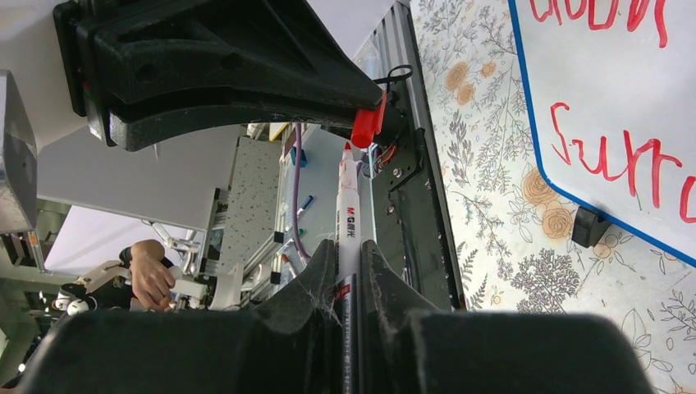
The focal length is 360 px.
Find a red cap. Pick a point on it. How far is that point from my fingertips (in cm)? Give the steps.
Where the fingertips would meet: pixel (349, 244), depth ≈ 14.9 cm
Red cap: pixel (368, 118), depth ≈ 18.5 cm
Ahead = object depth - fingertip depth = 18.5 - 14.9 = 3.6 cm
Right of the fingertips ≈ 1.0 cm
Down from the fingertips ≈ -6.1 cm
Distance = √(ahead² + right² + down²) = √(3.6² + 1.0² + (-6.1)²) = 7.2 cm
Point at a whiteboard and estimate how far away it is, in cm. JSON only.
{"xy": [610, 75], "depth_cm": 19.1}
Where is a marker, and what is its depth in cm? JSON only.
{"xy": [349, 234], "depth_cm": 13.9}
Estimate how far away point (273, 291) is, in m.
0.852
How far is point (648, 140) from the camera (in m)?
0.189
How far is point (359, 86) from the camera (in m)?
0.184
